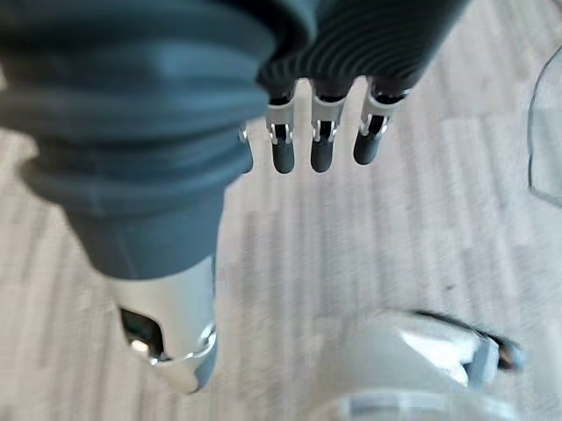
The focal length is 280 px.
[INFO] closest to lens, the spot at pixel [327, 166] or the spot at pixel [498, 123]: spot at pixel [327, 166]
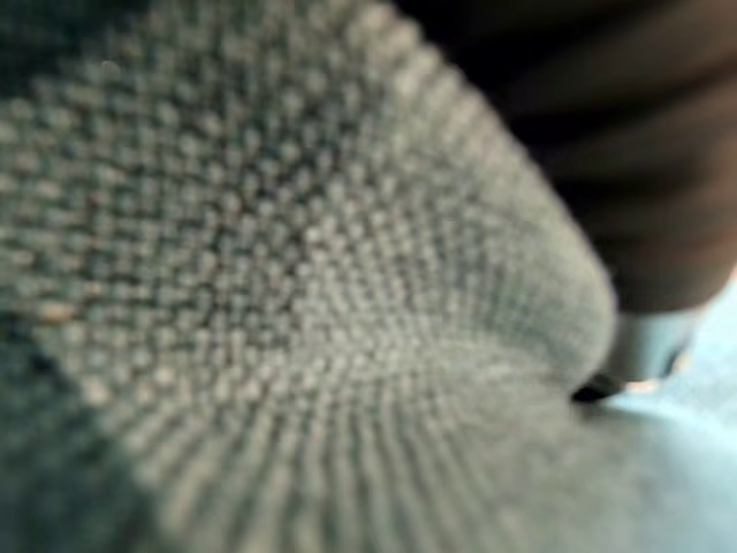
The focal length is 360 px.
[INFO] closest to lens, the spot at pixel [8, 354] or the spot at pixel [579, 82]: spot at pixel [8, 354]
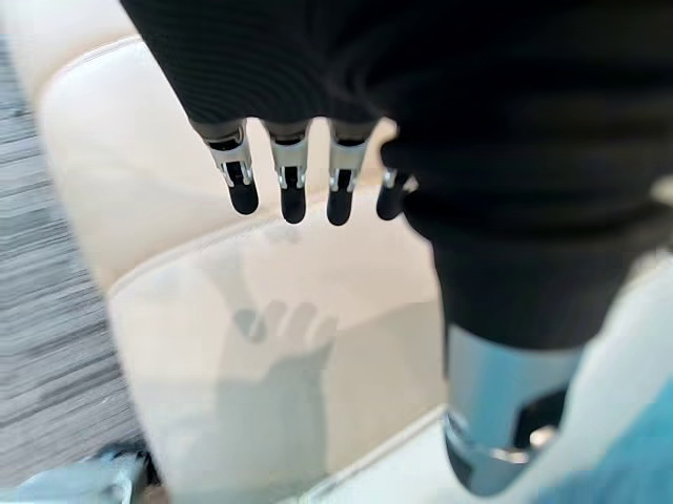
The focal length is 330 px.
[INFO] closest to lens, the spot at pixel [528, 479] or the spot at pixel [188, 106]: spot at pixel [188, 106]
